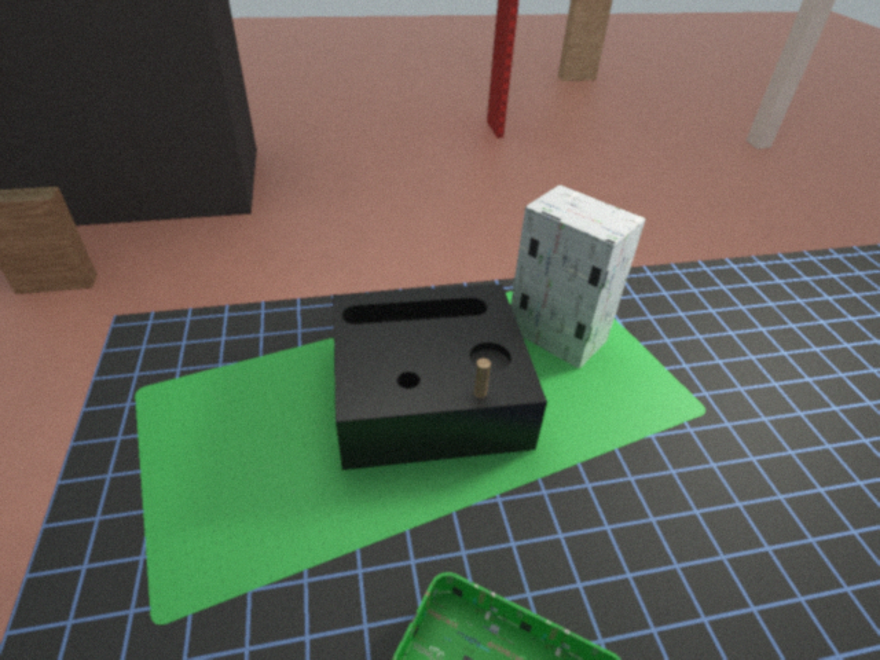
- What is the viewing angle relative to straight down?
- 48°
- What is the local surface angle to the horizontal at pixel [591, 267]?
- 90°
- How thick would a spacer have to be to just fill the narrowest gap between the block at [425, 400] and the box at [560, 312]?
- 1.2 centimeters
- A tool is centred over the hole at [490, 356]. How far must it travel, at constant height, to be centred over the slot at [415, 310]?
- 8.8 centimeters
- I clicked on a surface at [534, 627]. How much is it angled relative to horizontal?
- 89°
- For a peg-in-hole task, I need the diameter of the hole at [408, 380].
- 2.0 centimeters
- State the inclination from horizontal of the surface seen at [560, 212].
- 1°
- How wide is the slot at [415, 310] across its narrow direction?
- 2.8 centimeters
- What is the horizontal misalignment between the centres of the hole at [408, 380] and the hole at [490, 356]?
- 7.5 centimeters
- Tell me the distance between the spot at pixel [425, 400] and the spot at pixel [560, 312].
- 17.8 centimeters
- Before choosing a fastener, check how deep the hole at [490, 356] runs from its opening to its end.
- 0.9 centimeters
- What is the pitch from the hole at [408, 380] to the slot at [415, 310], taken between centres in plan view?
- 8.9 centimeters
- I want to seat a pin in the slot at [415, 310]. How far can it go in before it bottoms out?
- 2.1 centimeters
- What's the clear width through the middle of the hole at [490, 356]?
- 3.6 centimeters
